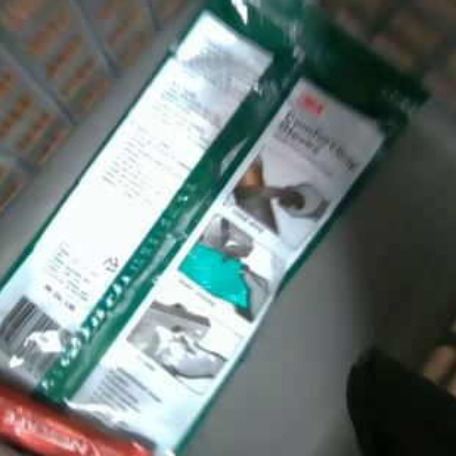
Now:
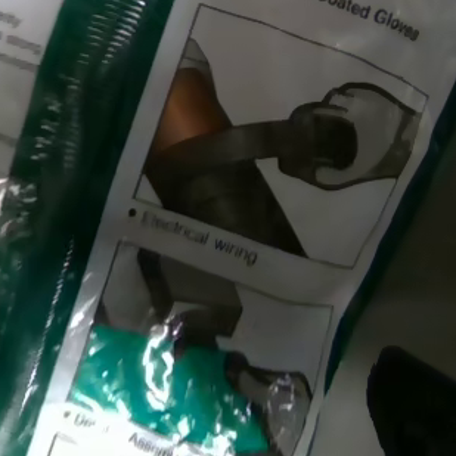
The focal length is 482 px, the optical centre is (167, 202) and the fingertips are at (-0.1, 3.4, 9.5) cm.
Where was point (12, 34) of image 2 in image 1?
[201, 136]
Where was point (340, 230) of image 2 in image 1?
[293, 233]
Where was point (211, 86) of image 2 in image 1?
[262, 171]
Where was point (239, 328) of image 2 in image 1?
[250, 255]
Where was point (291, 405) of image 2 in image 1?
[261, 292]
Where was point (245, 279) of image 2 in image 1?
[257, 238]
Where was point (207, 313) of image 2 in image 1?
[240, 247]
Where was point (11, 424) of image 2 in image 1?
[150, 271]
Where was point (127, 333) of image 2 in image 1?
[208, 248]
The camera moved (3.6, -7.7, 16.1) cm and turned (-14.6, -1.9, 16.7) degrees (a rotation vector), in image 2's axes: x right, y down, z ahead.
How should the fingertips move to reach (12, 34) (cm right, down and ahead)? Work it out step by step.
Match in image 1: (201, 136)
Lens distortion: small
With the camera's turn undone = (201, 136) rotated by (14.6, 1.9, -16.7) degrees = (179, -5)
Parallax in x = 179 - 12 = 167 px
Pixels from centre = 179 - 167 = 12 px
Depth = (focal length × move right - pixels from centre × move ahead) / parallax = (482 × 3.6 - 12 × 16.1) / 167 = (1735.2 - 193.2) / 167 = 1542 / 167 = 9.2 cm
Right of the camera = (x - centre x) × depth / focal length = (12 - 167) × 9.2 / 482 = -3.0 cm
Down from the camera = (y - centre y) × depth / focal length = (34 - 202) × 9.2 / 482 = -3.2 cm
From the fingertips = (right, down, depth) - fingertips = (-3.0, -3.2, 9.2) - (-0.1, 3.4, 9.5) = (-2.9, -6.6, -0.3) cm
Between the fingers? no
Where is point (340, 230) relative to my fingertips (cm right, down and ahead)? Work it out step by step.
Match in image 1: (293, 233)
Lens distortion: small
With the camera's turn undone = (293, 233) rotated by (14.6, 1.9, -16.7) degrees = (299, 69)
Parallax in y = 69 - 230 = -161 px
Pixels from centre = 69 - 202 = -133 px
Depth = (focal length × move down - pixels from centre × move ahead) / parallax = (482 × (-7.7) - (-133) × 16.1) / (-161) = (-3711.4 - (-2141.3)) / (-161) = -1570.1 / (-161) = 9.8 cm
Right of the camera = (x - centre x) × depth / focal length = (340 - 167) × 9.8 / 482 = 3.5 cm
Down from the camera = (y - centre y) × depth / focal length = (230 - 202) × 9.8 / 482 = 0.6 cm
From the fingertips = (right, down, depth) - fingertips = (3.5, 0.6, 9.8) - (-0.1, 3.4, 9.5) = (3.6, -2.8, 0.3) cm
Between the fingers? no
